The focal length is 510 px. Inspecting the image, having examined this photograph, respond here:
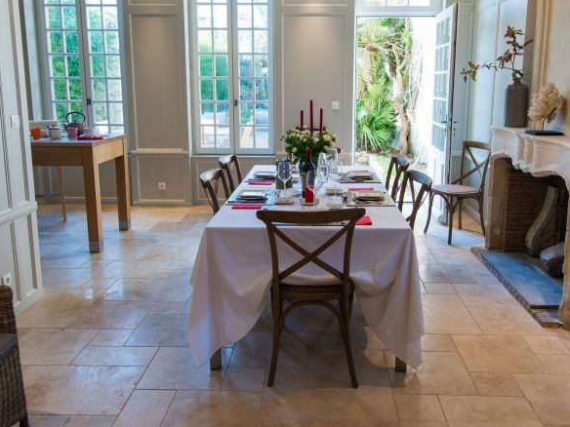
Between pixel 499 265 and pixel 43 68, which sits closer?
pixel 499 265

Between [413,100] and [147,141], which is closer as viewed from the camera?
[147,141]

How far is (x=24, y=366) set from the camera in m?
2.86

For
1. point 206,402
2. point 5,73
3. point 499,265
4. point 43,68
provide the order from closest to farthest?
point 206,402 → point 5,73 → point 499,265 → point 43,68

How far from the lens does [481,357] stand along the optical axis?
283cm

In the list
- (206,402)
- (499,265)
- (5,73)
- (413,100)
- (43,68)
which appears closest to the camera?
(206,402)

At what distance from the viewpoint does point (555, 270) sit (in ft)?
12.5

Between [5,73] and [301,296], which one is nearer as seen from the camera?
[301,296]

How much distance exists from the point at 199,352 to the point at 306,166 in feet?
3.88

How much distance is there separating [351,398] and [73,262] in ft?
9.56

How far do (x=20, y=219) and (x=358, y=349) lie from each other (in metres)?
2.31

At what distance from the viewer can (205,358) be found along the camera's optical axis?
2.66m

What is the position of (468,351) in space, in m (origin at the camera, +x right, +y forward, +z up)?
(1.05, 2.89, -0.77)

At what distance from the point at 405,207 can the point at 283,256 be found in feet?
12.6

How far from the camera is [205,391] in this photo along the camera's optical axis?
258cm

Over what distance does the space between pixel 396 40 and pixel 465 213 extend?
200 inches

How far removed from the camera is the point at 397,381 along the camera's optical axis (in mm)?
2628

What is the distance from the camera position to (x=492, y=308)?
3.43 m

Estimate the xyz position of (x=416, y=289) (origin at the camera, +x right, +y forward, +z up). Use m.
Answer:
(0.66, 2.54, -0.37)

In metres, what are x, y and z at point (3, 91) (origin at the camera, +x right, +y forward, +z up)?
(-1.71, 3.17, 0.76)

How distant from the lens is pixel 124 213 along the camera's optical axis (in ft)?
17.8

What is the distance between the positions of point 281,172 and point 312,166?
0.32 metres

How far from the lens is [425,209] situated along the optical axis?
19.7ft
